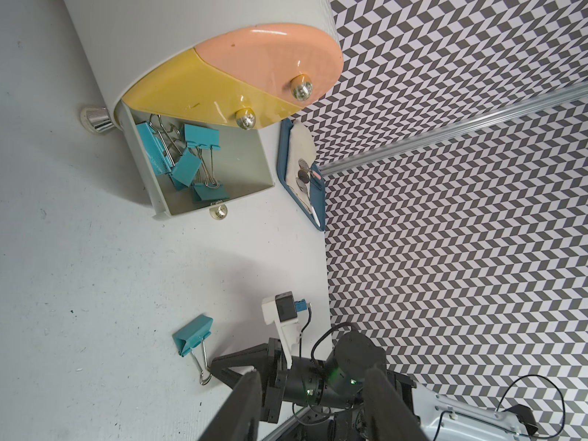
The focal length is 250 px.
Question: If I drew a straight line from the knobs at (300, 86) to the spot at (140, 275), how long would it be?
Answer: Looks like 27.1 centimetres.

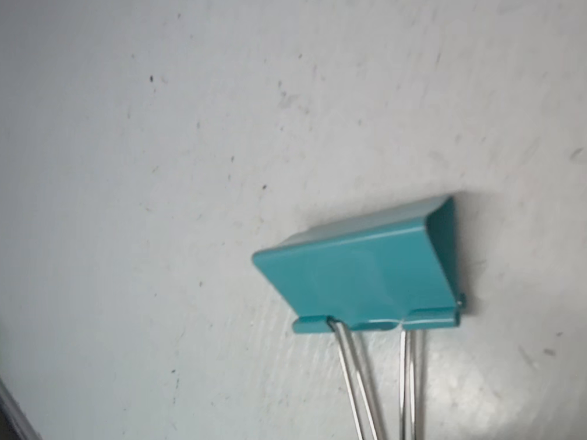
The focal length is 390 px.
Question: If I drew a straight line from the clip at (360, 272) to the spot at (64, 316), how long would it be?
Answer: Looks like 19.0 centimetres.

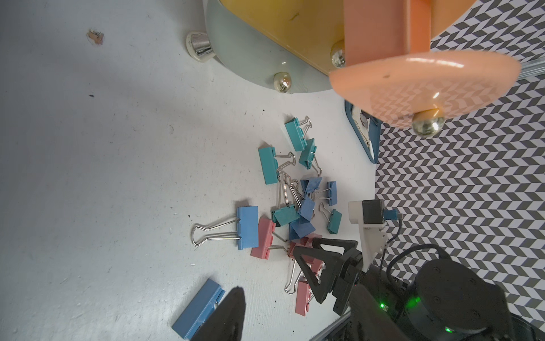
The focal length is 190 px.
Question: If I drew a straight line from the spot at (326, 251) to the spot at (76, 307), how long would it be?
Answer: Looks like 24.2 centimetres.

